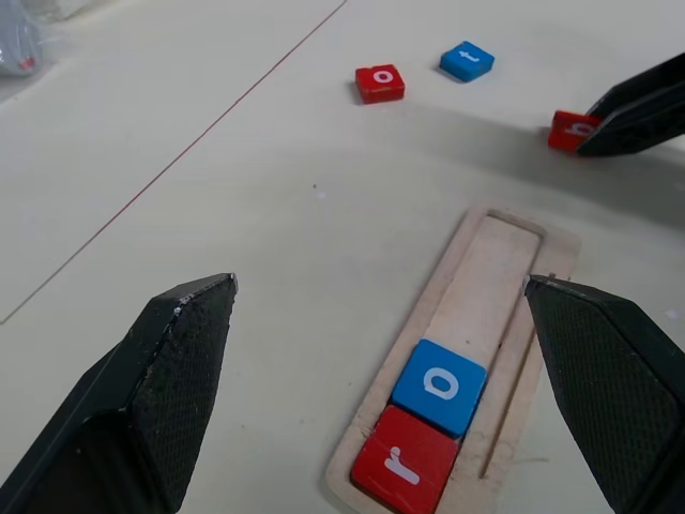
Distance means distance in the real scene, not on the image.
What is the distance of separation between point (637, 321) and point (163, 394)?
0.260 feet

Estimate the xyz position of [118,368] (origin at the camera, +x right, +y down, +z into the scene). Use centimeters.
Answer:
(-3.3, 1.7, 6.2)

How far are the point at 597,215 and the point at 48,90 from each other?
35.9 centimetres

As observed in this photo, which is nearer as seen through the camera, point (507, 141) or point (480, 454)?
point (480, 454)

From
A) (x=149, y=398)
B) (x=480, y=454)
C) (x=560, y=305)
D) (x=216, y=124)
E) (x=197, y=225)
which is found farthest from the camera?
(x=216, y=124)

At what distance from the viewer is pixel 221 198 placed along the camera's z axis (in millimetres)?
234

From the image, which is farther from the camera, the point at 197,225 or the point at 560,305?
the point at 197,225

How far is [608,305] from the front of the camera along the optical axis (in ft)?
0.247

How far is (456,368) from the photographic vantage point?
0.173m

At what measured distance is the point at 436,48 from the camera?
0.317 m

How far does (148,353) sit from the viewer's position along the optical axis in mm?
64

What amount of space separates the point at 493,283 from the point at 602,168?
111 mm

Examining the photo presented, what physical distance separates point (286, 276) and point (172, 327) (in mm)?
134

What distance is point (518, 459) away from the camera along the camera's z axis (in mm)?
157

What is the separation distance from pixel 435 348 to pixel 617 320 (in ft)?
0.361

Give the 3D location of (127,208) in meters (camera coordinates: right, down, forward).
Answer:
(-0.117, -0.027, 0.229)

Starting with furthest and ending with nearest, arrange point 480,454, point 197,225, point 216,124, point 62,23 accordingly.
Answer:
point 62,23, point 216,124, point 197,225, point 480,454

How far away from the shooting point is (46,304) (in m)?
0.195

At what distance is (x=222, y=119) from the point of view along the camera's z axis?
0.271 meters

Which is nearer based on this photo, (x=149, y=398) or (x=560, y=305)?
(x=149, y=398)

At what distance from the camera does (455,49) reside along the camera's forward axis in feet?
0.996

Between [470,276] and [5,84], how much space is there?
331 mm

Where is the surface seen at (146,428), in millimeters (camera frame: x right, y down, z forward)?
(-29, 25, 61)
